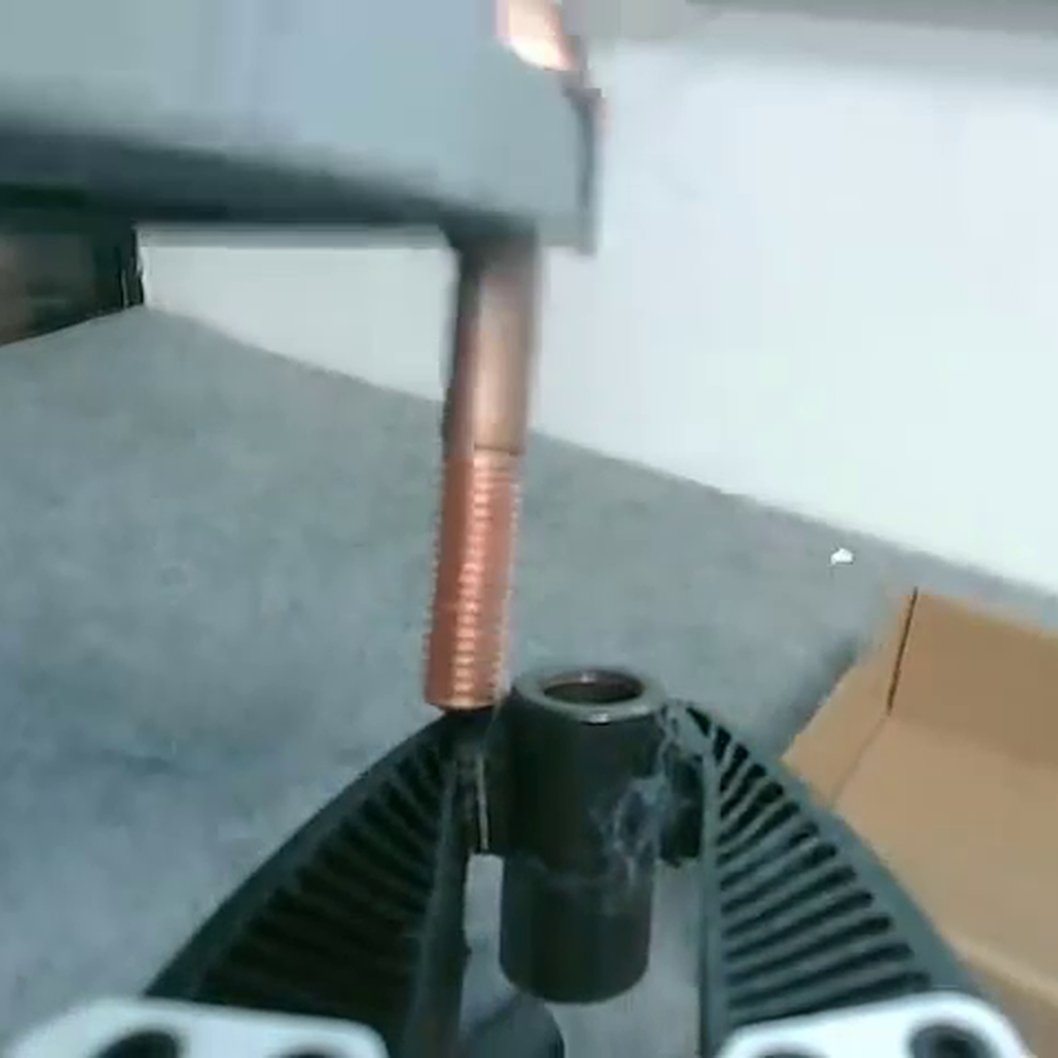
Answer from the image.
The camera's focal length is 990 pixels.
What's the real length of the hanging bolt, longest dimension? Give it in millimetres.
Answer:
55
Depth estimate for the hanging bolt, please. Give it in millimetres.
Answer:
115
What's the distance to the black sleeve from the camera position? Give it in millimetres.
Answer:
111
Estimate how far the hanging bolt at (x=477, y=519) lies from the black sleeve at (x=576, y=847) in the physical scene. Give it in millimetres.
Answer:
39
